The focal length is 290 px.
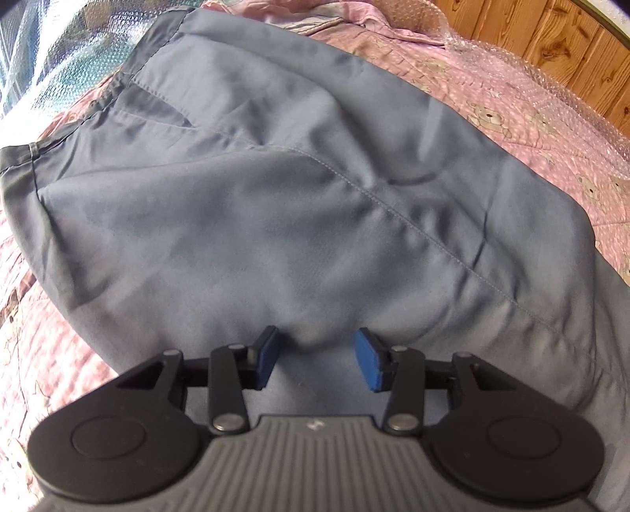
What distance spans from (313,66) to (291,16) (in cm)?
17.4

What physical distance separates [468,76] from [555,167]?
15.8 cm

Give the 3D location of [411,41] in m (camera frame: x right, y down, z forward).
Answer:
(0.130, -0.316, 0.302)

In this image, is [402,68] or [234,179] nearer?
[234,179]

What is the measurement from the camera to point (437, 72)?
0.864 ft

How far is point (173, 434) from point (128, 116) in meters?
0.284

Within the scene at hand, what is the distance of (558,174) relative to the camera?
8.33 inches

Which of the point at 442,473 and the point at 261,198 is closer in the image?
the point at 442,473

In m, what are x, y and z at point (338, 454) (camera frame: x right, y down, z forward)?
(0.004, 0.038, 0.050)

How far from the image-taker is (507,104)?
0.254 metres

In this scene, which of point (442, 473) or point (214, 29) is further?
point (214, 29)

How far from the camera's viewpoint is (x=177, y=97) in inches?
8.56

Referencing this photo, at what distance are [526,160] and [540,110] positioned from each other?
15.9 centimetres

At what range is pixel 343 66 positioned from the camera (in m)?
0.240

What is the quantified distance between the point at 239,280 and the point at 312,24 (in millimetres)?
382

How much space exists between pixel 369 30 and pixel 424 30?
100mm

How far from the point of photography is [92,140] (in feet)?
0.644

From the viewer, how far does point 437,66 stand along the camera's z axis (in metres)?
0.271

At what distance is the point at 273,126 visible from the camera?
19.5 cm

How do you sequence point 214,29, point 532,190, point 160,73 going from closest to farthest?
point 532,190 < point 160,73 < point 214,29

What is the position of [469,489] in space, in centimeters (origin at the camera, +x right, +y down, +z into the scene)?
(2.7, 4.0, 3.6)

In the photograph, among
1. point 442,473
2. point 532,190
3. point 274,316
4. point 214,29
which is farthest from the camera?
point 214,29

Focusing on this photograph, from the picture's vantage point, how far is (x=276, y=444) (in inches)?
2.08
